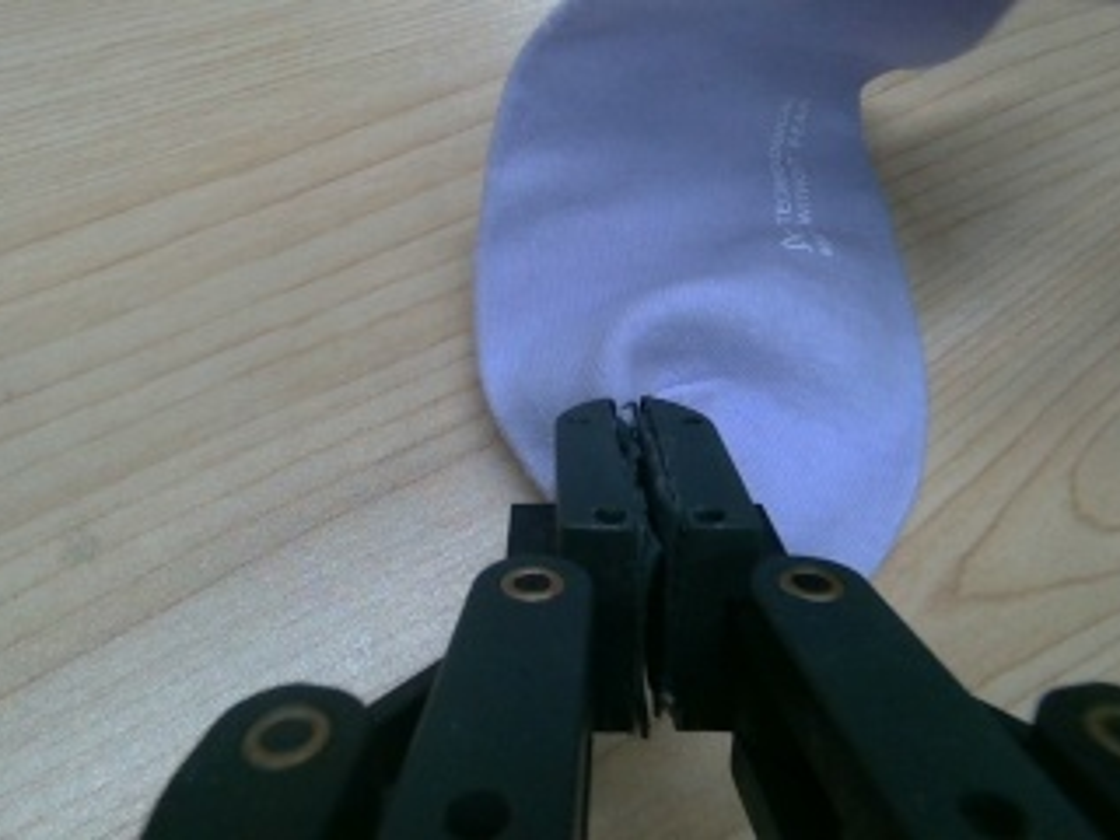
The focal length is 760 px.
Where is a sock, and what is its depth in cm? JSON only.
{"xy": [691, 274], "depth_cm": 11.9}
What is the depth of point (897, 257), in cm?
13.9
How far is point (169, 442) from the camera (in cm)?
12.2
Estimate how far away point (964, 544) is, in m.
0.123
